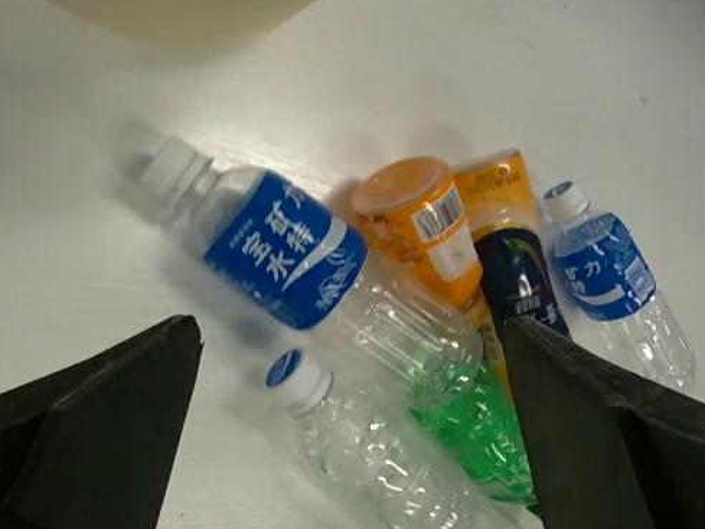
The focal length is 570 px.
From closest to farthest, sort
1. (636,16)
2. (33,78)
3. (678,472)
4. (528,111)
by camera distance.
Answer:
(678,472)
(33,78)
(528,111)
(636,16)

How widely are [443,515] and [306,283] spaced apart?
6.42 inches

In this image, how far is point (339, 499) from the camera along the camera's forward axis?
0.349m

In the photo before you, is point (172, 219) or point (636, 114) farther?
point (636, 114)

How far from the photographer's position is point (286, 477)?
33.2cm

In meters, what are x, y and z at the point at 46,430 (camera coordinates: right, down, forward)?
(-0.045, 0.024, 0.084)

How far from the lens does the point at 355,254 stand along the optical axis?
0.986 ft

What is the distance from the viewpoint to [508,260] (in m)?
0.372

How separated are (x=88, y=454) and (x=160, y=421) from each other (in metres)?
0.031

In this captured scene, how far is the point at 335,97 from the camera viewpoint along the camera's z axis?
36.9cm

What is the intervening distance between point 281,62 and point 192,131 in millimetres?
76

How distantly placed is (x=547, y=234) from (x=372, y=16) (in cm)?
22.5

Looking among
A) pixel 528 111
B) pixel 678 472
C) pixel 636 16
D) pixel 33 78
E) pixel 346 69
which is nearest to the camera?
pixel 678 472

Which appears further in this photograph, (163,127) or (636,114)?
(636,114)

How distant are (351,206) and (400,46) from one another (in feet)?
0.417

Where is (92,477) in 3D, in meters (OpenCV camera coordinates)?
(-0.044, 0.036, 0.097)

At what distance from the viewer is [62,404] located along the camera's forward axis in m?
0.090

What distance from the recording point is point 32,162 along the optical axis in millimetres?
273

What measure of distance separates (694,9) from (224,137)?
0.630 meters

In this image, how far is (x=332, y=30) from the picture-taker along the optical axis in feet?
1.218

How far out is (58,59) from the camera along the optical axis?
28.2 centimetres

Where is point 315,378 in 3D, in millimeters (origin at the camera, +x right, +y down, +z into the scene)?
(-19, 60, 297)
